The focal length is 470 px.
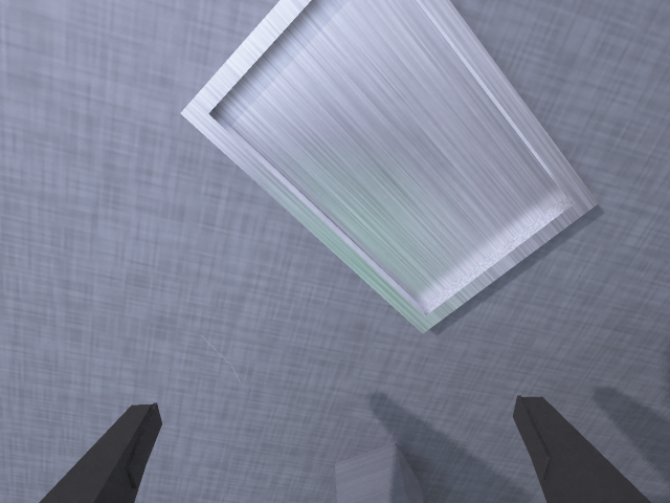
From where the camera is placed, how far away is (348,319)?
0.236 m

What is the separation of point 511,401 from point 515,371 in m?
0.022

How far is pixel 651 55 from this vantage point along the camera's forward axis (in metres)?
0.185

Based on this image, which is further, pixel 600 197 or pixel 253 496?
pixel 253 496

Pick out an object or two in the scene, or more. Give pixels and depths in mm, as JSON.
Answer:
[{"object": "tray", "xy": [393, 146], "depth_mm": 194}]

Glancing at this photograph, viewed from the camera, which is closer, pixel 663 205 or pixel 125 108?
pixel 125 108

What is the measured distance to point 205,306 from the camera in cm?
22.9

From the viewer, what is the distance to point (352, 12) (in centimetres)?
17.0

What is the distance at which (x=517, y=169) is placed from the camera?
20.1cm

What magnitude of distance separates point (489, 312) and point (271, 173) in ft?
0.428

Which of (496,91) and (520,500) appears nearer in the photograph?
(496,91)

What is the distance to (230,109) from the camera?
0.184m

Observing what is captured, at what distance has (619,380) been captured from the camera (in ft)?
0.866

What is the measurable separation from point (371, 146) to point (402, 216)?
0.114ft

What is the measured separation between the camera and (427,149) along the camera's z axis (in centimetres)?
19.5

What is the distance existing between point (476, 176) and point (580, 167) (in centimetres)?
4.6

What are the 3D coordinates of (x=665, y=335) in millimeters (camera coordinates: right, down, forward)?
(175, 45, 250)

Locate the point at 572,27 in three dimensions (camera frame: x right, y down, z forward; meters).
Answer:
(0.090, -0.085, 0.179)
